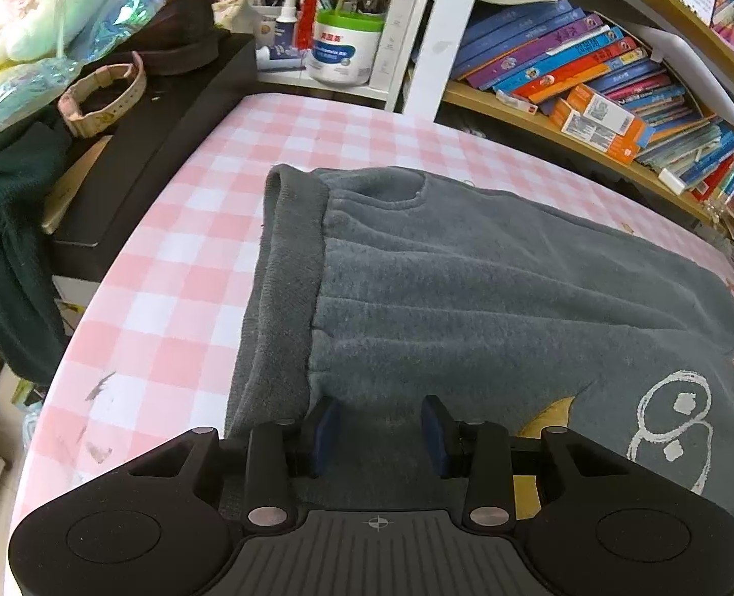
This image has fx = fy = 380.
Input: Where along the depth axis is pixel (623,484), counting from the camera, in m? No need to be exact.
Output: 0.06
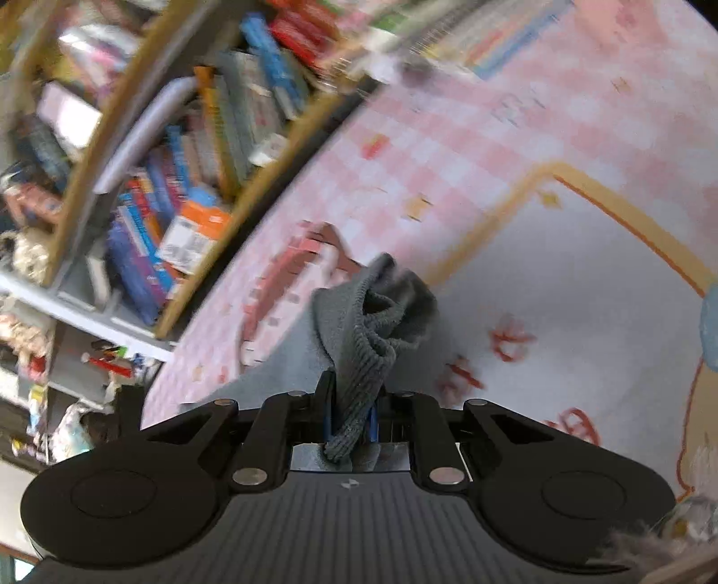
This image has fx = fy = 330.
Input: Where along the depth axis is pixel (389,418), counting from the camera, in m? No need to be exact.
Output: 0.09
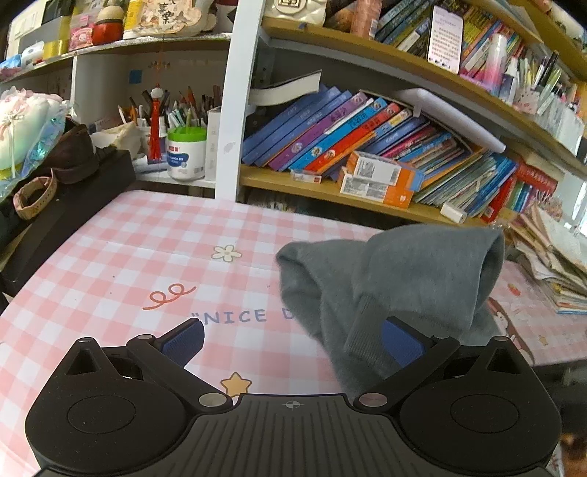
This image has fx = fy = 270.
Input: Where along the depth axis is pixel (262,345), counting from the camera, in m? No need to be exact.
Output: 0.25
